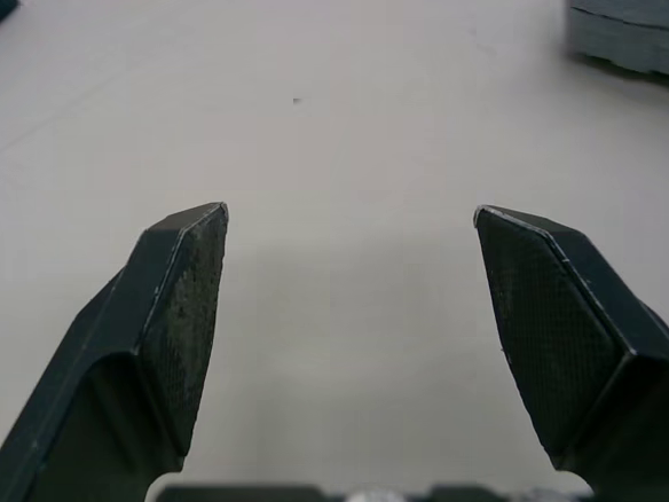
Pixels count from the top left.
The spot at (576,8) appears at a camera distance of 18 centimetres.
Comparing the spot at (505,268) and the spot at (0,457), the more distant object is the spot at (505,268).
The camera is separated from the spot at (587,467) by 7 centimetres.
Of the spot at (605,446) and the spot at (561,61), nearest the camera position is the spot at (605,446).
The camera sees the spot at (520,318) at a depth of 8 centimetres.
